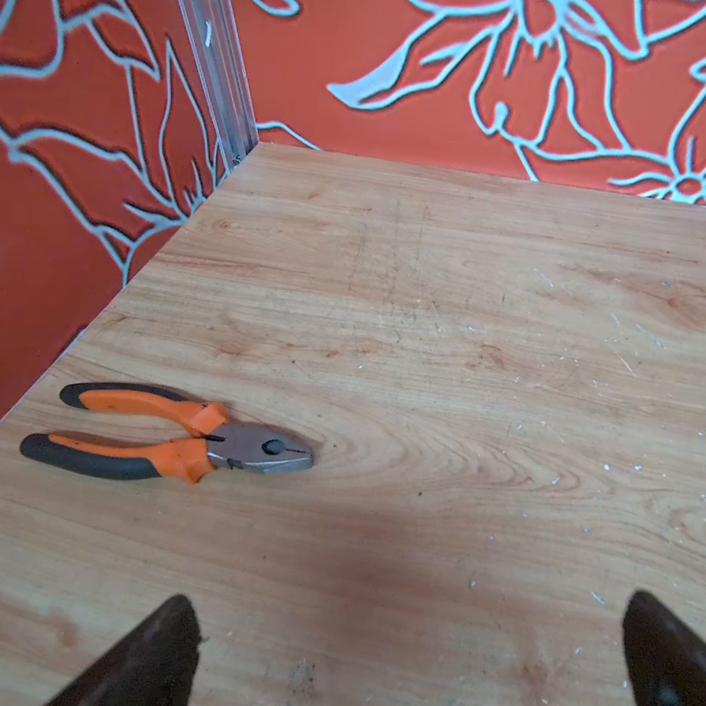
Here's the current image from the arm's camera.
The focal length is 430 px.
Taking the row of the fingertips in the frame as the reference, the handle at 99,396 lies above it.
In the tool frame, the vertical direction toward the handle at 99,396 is down.
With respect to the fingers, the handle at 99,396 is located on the left.
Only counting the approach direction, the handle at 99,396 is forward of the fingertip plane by 17 cm.
